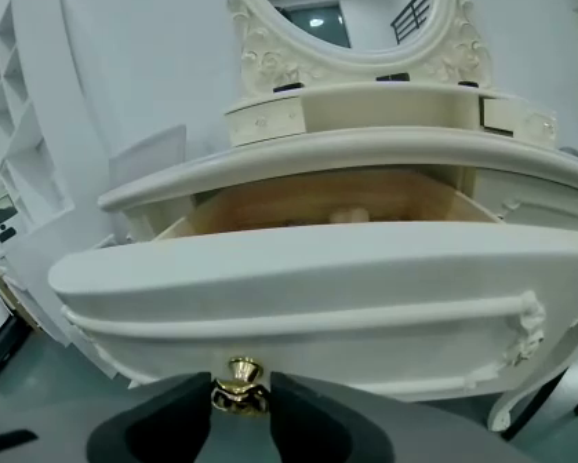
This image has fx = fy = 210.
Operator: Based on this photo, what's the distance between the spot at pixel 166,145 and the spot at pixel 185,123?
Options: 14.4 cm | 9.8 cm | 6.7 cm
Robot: 9.8 cm
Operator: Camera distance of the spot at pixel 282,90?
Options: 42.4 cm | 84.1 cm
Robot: 42.4 cm
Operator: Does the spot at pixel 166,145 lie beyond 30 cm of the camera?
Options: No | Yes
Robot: Yes
